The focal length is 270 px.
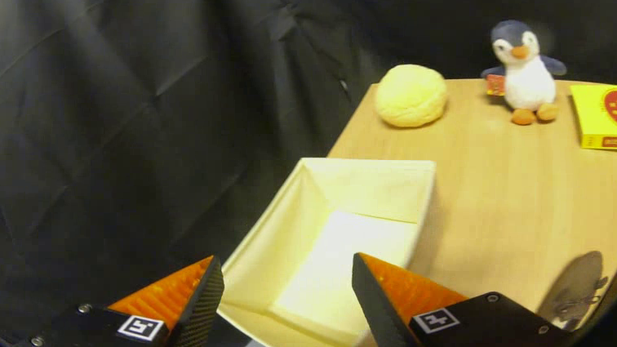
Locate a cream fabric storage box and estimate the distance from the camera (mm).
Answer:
[379,186], 383 mm

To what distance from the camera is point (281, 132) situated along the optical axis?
0.966m

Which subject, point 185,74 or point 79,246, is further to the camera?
point 185,74

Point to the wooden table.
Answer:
[526, 206]

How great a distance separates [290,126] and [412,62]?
0.517 metres

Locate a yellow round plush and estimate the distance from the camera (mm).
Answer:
[410, 95], 521 mm

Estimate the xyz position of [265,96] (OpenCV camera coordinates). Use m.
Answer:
(-0.145, -0.301, 0.874)

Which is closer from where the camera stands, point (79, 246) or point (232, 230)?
point (79, 246)

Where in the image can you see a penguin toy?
(522, 72)

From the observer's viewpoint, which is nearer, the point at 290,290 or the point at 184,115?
the point at 290,290

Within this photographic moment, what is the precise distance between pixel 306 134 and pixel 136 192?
646 mm

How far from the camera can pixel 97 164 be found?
19.67 inches

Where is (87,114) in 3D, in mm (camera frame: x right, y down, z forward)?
(-522, -149, 462)

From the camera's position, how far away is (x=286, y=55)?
33.70 inches

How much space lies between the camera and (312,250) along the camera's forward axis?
0.500m

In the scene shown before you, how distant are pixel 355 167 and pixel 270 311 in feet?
1.123

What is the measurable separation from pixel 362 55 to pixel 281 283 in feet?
2.913

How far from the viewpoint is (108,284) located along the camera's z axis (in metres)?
0.525

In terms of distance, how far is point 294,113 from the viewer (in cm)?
95.7

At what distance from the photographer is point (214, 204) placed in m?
0.768

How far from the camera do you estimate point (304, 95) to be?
0.954 m

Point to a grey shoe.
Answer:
(576, 292)
